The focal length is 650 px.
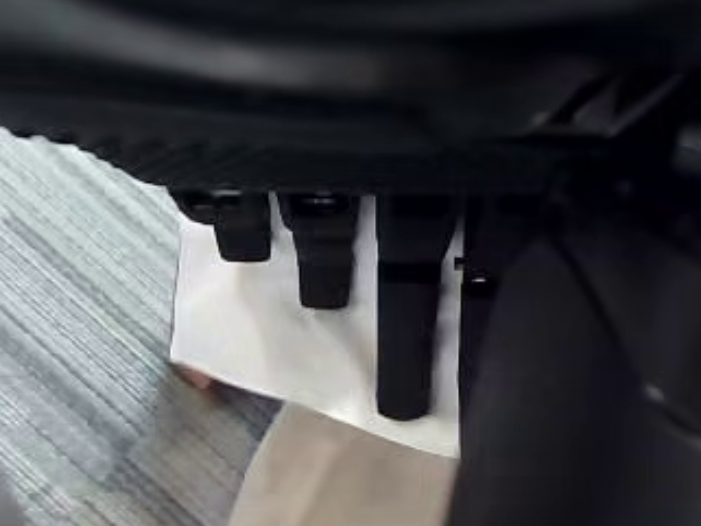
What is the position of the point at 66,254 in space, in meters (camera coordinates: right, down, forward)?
(-0.249, -0.007, 0.586)

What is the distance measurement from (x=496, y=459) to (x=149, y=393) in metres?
0.56

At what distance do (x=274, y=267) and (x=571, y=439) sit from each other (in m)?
0.11

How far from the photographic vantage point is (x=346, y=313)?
0.14 m

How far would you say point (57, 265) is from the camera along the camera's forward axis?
1.911 feet

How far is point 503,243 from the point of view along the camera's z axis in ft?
0.30

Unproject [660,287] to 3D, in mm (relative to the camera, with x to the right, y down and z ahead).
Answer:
(24, 2, 49)

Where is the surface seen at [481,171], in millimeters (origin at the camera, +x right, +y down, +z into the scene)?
(14, -9, 67)

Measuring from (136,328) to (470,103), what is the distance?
22.43 inches

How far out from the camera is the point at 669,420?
46 mm

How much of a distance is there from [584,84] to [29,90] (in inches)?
1.91

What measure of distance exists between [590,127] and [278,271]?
109 millimetres

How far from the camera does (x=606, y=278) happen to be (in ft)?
0.18

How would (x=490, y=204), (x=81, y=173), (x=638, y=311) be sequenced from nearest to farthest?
1. (x=638, y=311)
2. (x=490, y=204)
3. (x=81, y=173)

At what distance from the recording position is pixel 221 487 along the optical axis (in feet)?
1.88

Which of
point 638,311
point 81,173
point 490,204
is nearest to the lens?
point 638,311

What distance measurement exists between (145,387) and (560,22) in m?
0.57

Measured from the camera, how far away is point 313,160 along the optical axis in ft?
0.23

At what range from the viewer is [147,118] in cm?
6.3

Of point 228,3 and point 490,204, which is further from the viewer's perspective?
point 490,204

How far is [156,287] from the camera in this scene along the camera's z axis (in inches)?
23.51

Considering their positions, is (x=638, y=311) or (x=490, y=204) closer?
(x=638, y=311)
